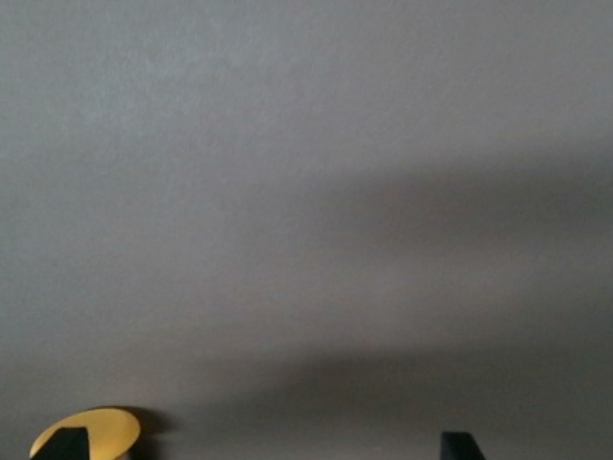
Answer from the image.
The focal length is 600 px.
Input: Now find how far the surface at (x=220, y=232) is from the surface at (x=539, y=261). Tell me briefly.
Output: Around 11.4 cm.
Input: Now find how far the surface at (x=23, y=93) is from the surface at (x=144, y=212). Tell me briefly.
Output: Around 6.3 cm.
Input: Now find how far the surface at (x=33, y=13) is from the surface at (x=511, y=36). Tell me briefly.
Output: Around 17.0 cm.
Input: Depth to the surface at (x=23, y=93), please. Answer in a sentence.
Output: I'd estimate 22.2 cm.
